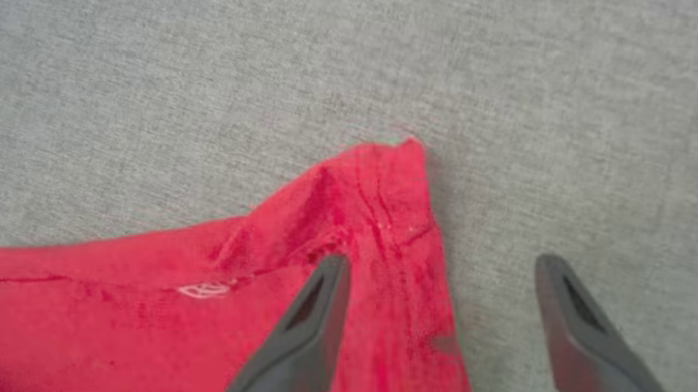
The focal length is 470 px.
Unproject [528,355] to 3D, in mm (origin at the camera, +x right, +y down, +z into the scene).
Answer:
(51, 46, 125)

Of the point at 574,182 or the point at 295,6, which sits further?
the point at 295,6

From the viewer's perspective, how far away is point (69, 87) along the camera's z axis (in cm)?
18.9

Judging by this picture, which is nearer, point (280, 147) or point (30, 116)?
point (280, 147)

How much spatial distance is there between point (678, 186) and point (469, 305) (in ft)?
0.23

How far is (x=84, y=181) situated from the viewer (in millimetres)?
179

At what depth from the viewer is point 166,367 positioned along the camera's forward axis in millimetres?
155

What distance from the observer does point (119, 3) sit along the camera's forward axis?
0.19 meters

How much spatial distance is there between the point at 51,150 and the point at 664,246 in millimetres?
206

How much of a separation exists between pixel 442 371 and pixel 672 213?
0.08 meters

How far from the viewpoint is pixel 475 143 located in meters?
0.14

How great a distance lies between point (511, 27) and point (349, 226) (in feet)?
0.27

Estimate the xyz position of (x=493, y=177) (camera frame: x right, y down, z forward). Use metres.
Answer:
(0.044, -0.006, 0.138)

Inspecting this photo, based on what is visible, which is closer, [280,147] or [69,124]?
[280,147]

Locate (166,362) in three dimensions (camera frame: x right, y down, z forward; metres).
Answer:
(-0.057, 0.053, 0.155)

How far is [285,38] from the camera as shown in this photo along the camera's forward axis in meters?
0.17

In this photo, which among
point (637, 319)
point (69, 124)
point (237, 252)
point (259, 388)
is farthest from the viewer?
point (69, 124)

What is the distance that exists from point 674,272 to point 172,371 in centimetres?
15.6

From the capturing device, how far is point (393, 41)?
0.16 m

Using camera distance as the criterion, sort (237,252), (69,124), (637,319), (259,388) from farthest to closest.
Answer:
(69,124) > (237,252) > (637,319) > (259,388)

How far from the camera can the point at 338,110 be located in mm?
157

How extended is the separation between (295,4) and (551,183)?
0.10 m

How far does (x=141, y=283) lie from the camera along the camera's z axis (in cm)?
16.1
